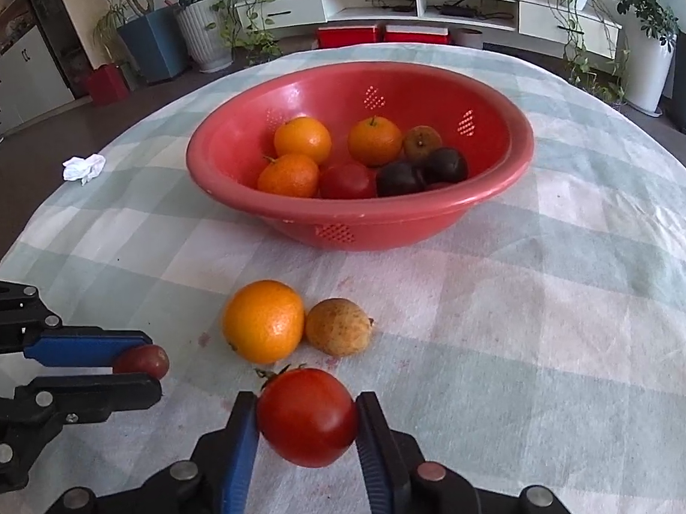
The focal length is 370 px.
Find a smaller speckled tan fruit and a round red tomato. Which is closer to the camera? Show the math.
Smaller speckled tan fruit: at (337, 325), depth: about 15.0 cm
Round red tomato: at (306, 417), depth: about 10.4 cm
Comparison: 10.4 < 15.0
Closer to the camera: round red tomato
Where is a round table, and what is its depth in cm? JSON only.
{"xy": [573, 313], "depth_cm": 15.0}
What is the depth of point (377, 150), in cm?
22.4
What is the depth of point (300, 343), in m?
0.173
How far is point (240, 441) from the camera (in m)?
0.094
